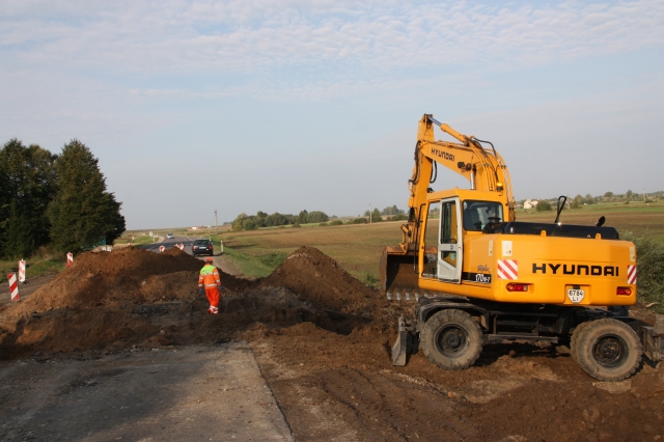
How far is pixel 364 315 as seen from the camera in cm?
1581

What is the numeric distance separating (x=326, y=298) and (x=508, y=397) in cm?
1163

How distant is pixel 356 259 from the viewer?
126 feet

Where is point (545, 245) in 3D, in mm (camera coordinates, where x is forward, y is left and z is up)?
(8328, -3004, -343)

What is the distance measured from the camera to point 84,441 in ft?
20.2

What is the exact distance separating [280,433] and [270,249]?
49.5 meters

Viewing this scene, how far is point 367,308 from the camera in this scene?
1700cm

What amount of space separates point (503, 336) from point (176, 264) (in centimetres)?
1786

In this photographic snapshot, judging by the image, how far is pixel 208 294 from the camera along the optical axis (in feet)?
47.5

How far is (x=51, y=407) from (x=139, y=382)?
134cm

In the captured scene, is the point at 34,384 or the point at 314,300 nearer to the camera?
the point at 34,384

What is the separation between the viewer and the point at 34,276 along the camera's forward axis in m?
31.3

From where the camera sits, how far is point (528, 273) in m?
8.30

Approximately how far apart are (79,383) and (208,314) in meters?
5.58

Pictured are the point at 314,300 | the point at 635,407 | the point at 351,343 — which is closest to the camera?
the point at 635,407

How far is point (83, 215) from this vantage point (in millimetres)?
44469

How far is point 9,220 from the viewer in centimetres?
4178

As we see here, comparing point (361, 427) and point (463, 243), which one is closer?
point (361, 427)

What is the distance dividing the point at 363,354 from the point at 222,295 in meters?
9.66

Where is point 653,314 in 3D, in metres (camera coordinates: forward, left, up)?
(14.94, -8.11, -2.37)

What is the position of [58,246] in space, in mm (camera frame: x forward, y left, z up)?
(43719, 20218, -1880)

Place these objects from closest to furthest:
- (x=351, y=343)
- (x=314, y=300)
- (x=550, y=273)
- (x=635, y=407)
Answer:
1. (x=635, y=407)
2. (x=550, y=273)
3. (x=351, y=343)
4. (x=314, y=300)

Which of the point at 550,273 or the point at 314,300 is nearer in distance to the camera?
the point at 550,273
